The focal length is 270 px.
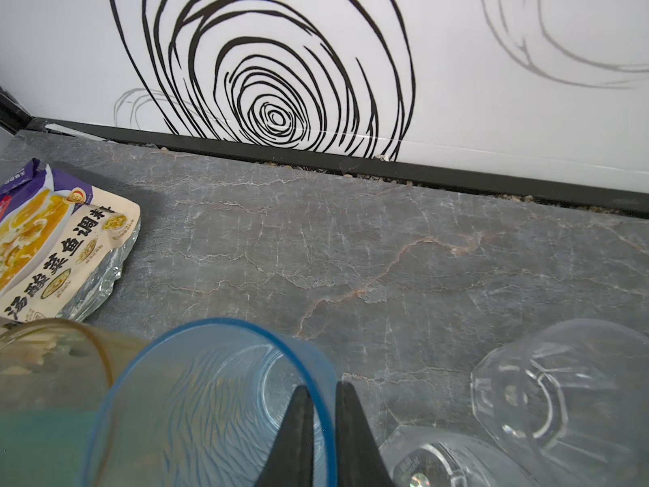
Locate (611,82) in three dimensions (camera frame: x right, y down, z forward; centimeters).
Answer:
(21.6, -11.3, 20.7)

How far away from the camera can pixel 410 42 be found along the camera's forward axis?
0.725 feet

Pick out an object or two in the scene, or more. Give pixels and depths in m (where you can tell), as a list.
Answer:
- tall ribbed blue tumbler (201, 400)
- grey tabletop (404, 274): 0.251 m

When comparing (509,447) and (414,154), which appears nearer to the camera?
(509,447)

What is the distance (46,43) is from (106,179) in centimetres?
15.6

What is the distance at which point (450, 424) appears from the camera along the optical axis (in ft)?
0.674

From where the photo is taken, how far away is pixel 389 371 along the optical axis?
8.77 inches

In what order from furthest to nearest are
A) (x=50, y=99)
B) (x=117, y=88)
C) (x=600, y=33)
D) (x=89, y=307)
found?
(x=50, y=99) → (x=117, y=88) → (x=89, y=307) → (x=600, y=33)

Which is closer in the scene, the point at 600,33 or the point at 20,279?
the point at 600,33

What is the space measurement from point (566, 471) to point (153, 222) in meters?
0.409

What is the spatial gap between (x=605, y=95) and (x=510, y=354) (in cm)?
20.4

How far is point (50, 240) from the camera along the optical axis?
0.917ft

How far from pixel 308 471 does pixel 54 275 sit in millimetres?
324

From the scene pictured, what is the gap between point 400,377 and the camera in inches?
8.67

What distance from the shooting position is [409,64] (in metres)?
0.235

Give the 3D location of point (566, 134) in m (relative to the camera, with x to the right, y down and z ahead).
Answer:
(0.218, -0.092, 0.248)

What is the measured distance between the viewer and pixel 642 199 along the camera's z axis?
265 millimetres

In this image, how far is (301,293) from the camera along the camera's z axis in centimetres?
25.4
